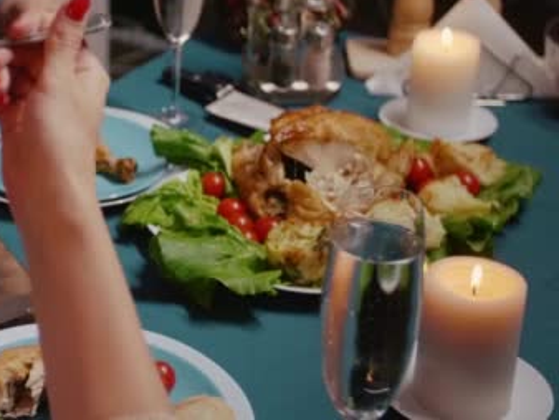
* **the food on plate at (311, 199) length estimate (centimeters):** 37
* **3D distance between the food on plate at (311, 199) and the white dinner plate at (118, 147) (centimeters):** 27
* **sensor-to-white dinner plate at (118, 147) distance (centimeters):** 174
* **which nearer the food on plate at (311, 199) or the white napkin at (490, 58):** food on plate
